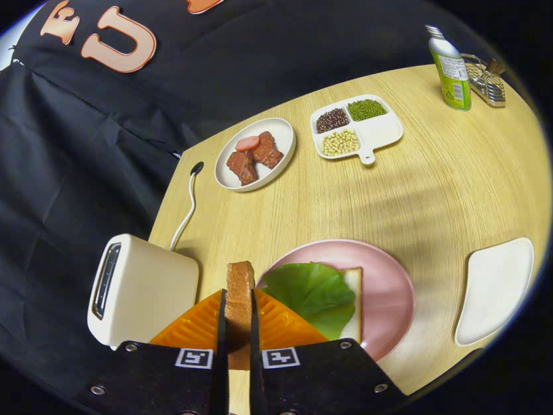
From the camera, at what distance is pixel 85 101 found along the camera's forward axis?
22.24 inches

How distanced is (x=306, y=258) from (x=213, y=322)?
18.5 centimetres

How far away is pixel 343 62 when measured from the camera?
0.437 meters

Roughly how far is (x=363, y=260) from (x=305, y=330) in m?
0.162

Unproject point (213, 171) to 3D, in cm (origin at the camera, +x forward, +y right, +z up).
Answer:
(54.4, -16.3, 10.9)

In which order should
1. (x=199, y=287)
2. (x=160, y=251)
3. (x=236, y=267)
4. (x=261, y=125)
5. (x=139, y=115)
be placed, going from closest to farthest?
(x=236, y=267) < (x=160, y=251) < (x=199, y=287) < (x=261, y=125) < (x=139, y=115)

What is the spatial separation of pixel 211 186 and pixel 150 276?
30.9cm

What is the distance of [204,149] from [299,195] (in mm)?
444

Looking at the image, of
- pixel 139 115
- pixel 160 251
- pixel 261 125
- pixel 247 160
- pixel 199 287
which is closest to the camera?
pixel 160 251

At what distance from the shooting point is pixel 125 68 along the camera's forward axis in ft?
1.548

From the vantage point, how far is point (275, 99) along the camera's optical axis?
2.034 feet

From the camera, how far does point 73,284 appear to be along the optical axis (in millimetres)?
486

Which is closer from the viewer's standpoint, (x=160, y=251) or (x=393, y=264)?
(x=393, y=264)

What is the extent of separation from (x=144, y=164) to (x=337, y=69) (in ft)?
3.039

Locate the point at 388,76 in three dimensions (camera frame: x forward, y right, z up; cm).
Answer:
(37.0, 28.7, 34.4)

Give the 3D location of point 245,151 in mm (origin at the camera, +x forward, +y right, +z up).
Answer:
(447, -64, 137)

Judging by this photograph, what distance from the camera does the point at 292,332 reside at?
8.9cm

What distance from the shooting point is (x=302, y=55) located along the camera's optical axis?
0.444 metres

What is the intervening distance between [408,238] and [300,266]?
141 mm

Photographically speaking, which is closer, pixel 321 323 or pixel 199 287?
pixel 321 323

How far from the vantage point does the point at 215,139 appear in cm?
64.3

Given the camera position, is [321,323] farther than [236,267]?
Yes

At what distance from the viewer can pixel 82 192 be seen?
613mm
